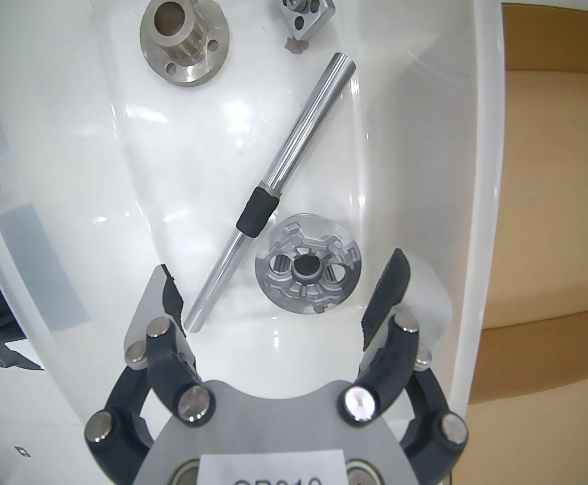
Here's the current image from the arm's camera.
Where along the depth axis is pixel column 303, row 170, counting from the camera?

About 160 millimeters

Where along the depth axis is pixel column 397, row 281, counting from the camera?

About 88 millimeters

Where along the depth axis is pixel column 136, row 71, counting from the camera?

About 142 millimeters

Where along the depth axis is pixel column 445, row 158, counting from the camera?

About 153 millimeters

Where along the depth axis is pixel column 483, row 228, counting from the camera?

About 160 millimeters

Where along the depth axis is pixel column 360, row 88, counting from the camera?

About 142 millimeters

